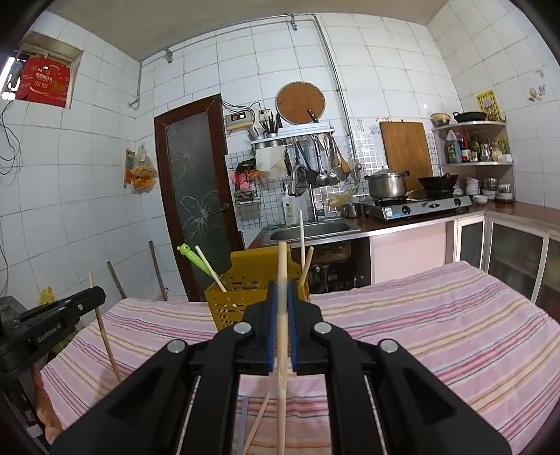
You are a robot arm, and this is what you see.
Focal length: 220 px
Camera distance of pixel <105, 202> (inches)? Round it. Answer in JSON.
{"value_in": 47}
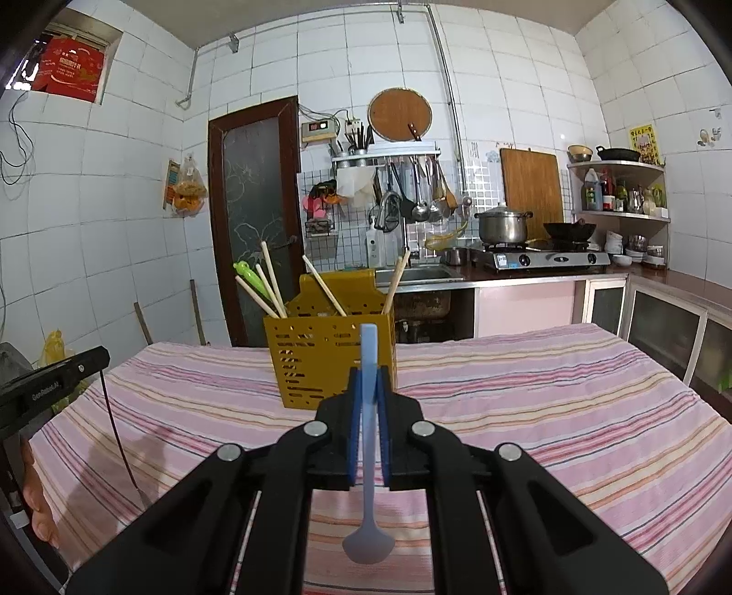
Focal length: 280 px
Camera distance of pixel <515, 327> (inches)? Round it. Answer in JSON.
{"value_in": 44}
